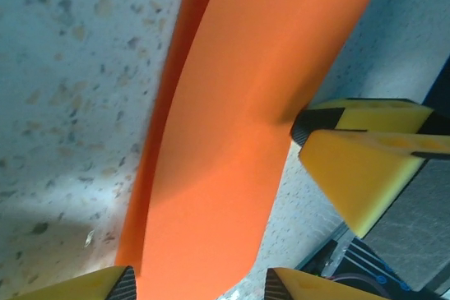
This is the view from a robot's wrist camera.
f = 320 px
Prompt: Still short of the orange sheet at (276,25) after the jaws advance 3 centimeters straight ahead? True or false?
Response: True.

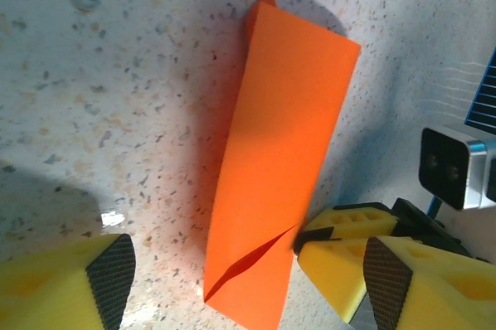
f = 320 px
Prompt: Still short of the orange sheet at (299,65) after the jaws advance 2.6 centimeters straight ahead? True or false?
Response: True.

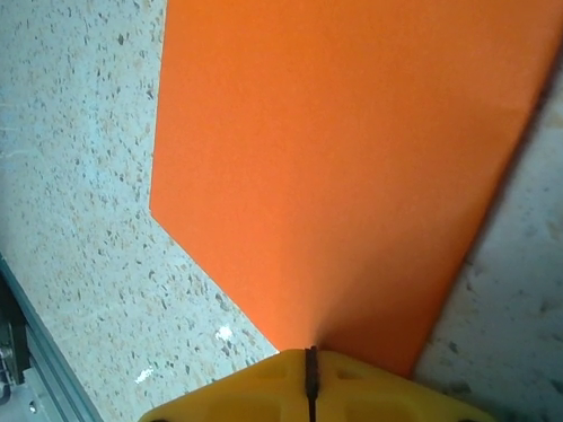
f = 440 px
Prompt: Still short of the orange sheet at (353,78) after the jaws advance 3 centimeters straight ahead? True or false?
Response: False.

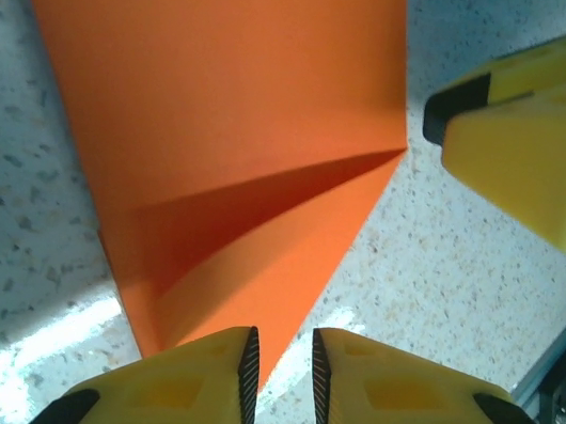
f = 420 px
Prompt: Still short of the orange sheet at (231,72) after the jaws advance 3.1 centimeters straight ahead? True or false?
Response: True.

